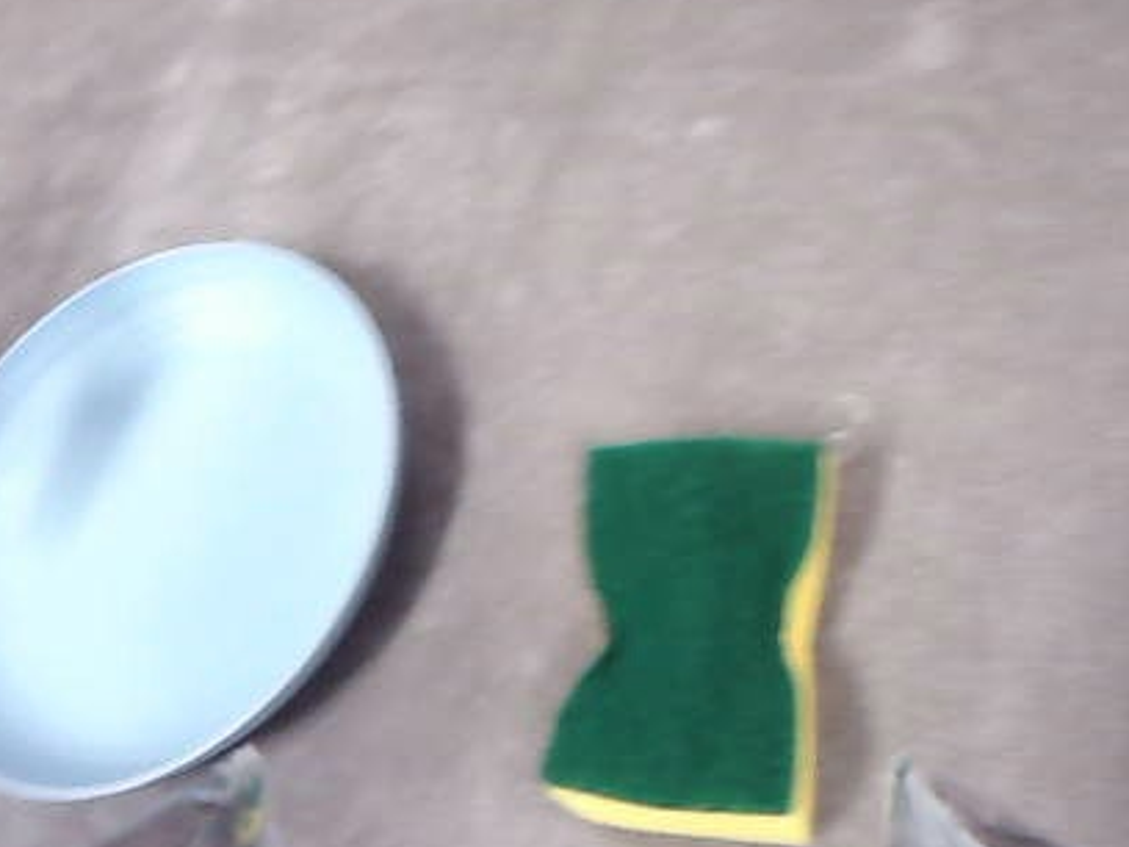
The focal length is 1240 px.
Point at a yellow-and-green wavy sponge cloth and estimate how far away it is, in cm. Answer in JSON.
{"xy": [695, 632], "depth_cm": 31.4}
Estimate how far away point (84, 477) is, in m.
0.454
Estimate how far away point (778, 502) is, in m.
0.321
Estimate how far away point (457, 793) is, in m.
0.361
